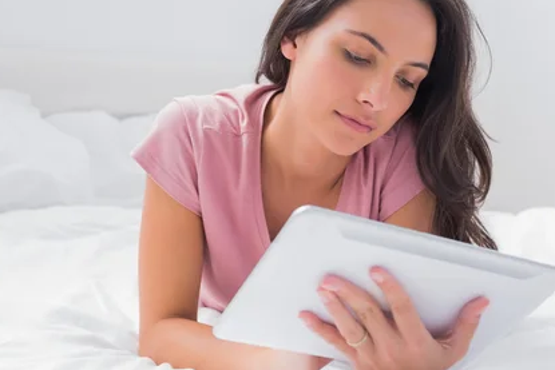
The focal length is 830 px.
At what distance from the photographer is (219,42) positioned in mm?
3104

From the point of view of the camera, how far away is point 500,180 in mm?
3477

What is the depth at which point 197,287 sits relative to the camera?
3.88 ft

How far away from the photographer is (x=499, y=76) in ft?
11.3

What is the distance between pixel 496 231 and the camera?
1.99 meters

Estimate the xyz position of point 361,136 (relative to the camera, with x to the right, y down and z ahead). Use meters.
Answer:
(0.11, -0.07, 1.13)

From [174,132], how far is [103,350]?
0.34m

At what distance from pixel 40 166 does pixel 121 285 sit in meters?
0.78

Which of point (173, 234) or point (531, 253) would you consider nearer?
point (173, 234)

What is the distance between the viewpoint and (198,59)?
3062 mm

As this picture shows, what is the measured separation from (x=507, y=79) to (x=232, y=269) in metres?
2.42

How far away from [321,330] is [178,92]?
2119 mm

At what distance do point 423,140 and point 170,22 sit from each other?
1856 millimetres

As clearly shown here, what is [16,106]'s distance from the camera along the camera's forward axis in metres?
2.42

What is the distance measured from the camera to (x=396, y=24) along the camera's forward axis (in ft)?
3.66

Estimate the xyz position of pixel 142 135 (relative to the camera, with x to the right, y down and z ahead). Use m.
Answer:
(-0.43, -0.16, 2.64)

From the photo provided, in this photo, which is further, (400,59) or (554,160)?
(554,160)

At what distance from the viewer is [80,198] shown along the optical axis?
227 centimetres

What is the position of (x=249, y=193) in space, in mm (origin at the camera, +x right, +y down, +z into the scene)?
(-42, 12, 1241)

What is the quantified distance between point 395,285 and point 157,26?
2267mm

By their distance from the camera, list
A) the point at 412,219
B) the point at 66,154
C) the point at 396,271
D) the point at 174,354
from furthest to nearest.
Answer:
the point at 66,154 → the point at 412,219 → the point at 174,354 → the point at 396,271

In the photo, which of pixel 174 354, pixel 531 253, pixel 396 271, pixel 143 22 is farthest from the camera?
pixel 143 22

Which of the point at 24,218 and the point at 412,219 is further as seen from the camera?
the point at 24,218
